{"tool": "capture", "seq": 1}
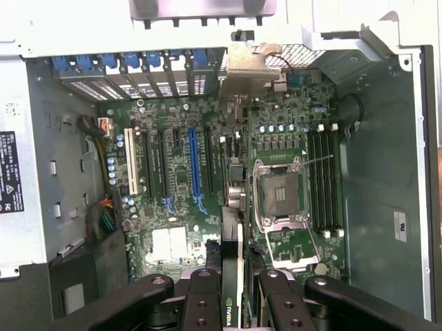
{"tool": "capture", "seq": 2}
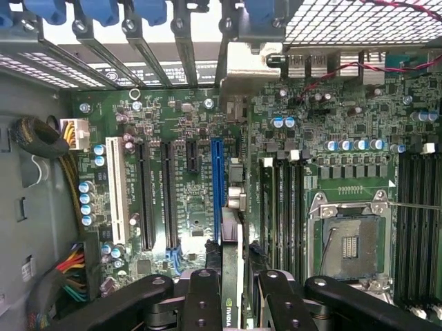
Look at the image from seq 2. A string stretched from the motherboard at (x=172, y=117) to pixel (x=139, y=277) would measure 0.140 meters.
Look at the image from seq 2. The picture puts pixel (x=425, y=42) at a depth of 0.191 meters.
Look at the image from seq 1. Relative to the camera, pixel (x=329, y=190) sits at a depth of 0.385 meters.
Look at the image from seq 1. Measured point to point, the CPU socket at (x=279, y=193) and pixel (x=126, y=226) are 0.213 meters apart.
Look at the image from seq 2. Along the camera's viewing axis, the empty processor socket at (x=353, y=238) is 0.240 meters out.
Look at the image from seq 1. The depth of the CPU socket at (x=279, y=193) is 0.378 meters.
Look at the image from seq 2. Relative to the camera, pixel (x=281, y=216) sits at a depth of 0.233 meters.
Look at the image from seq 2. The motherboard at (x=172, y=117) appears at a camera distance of 0.223 meters.
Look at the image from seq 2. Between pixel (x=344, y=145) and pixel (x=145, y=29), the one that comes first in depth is pixel (x=145, y=29).
